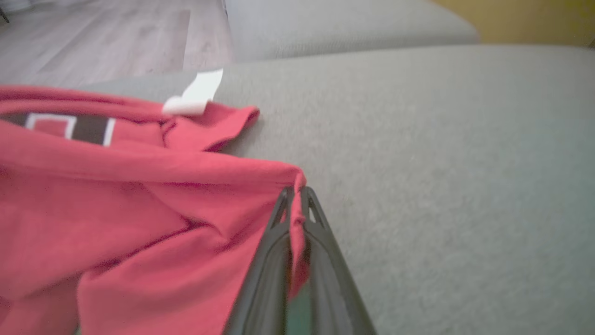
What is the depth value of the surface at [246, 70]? 25.9cm
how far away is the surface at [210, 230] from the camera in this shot 11.2cm
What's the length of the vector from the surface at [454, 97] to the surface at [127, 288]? 28.9cm
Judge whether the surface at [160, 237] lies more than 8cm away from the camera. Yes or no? yes
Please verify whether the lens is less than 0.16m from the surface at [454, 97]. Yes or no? no
